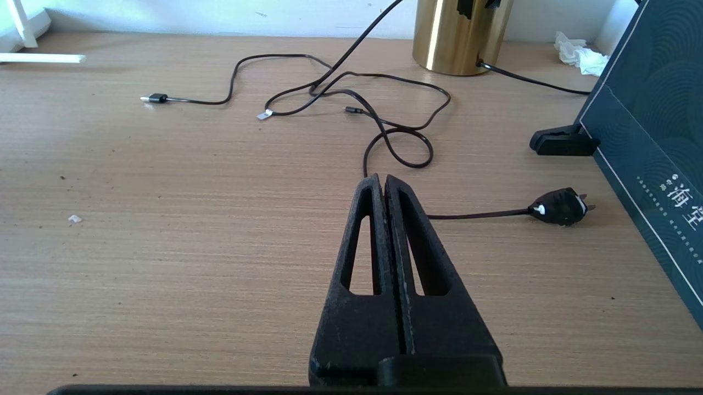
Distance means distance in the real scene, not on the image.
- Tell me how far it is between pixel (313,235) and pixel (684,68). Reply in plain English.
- Measured point to point, pixel (313,235) and pixel (684,68) are 317 mm apart.
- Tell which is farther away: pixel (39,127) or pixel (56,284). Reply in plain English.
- Of pixel (39,127) and pixel (56,284), the more remote from the camera is pixel (39,127).
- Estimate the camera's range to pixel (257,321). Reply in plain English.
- The scene depth at pixel (257,321) is 244 mm.
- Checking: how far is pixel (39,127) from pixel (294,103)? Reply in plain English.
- Pixel (39,127) and pixel (294,103) are 286 mm apart.
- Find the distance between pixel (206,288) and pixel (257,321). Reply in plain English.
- The distance from pixel (206,288) to pixel (257,321) is 49 mm.
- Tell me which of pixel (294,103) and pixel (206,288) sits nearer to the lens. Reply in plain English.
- Of pixel (294,103) and pixel (206,288), the shallower in depth is pixel (206,288).
